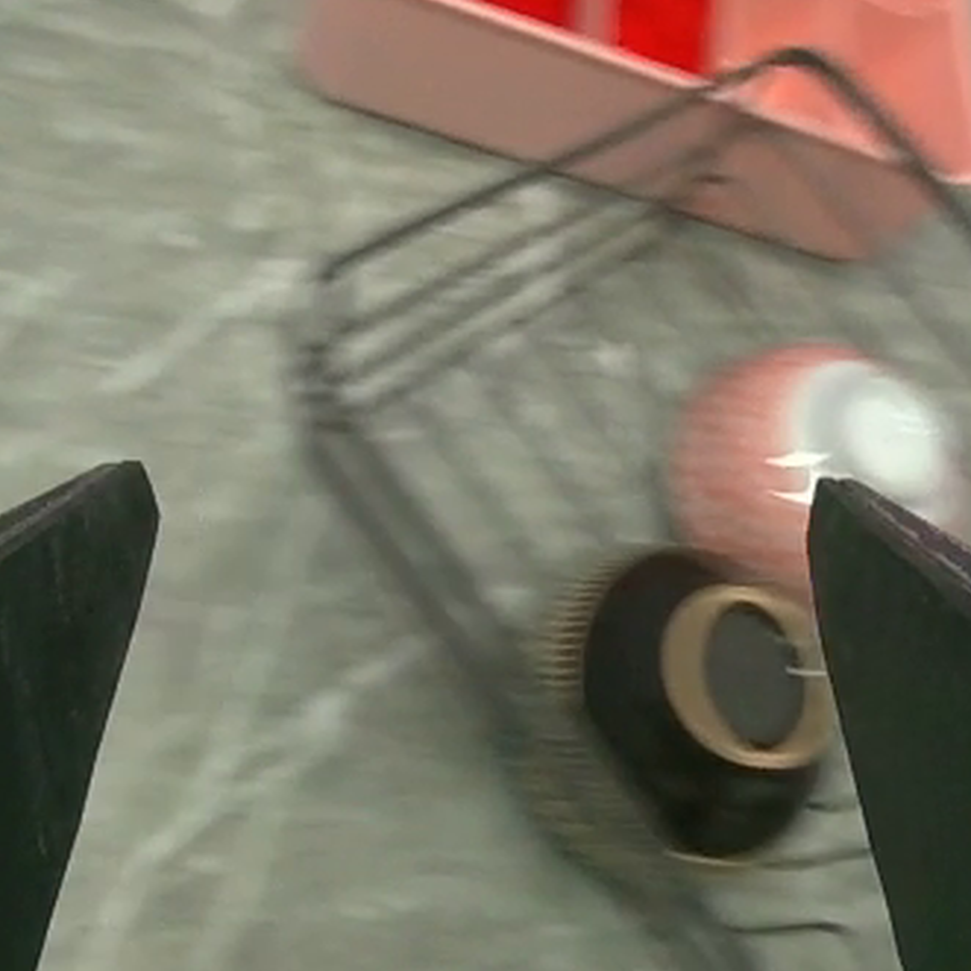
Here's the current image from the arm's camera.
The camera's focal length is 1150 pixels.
Query: How much further along its pointing direction must the tool tip go to reach the level of the pink bowl at x=793, y=415? (in centimeters) No need to be exact.
Result: 16 cm
Query: Would you say the pink bowl at x=793, y=415 is left or right of the gripper?
Result: right
